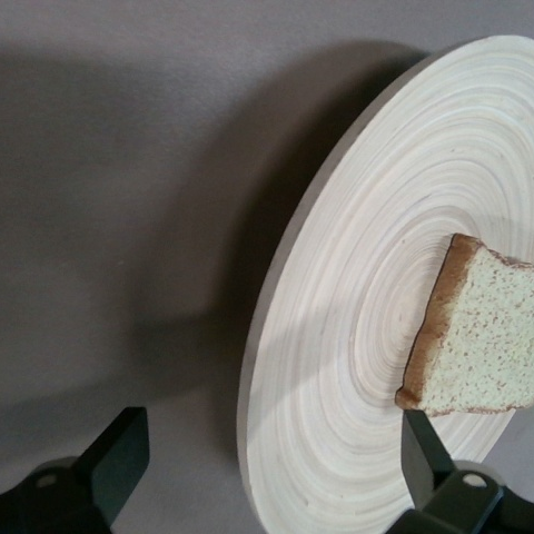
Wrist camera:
offset from gripper axis to the plate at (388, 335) ... right: 6.3 centimetres, up: 1.5 centimetres
offset from gripper axis to the bread ... right: 14.1 centimetres, up: 0.5 centimetres
tool tip to the bread along axis ... 12.9 centimetres
the plate axial distance ahead of gripper ... 9.7 centimetres
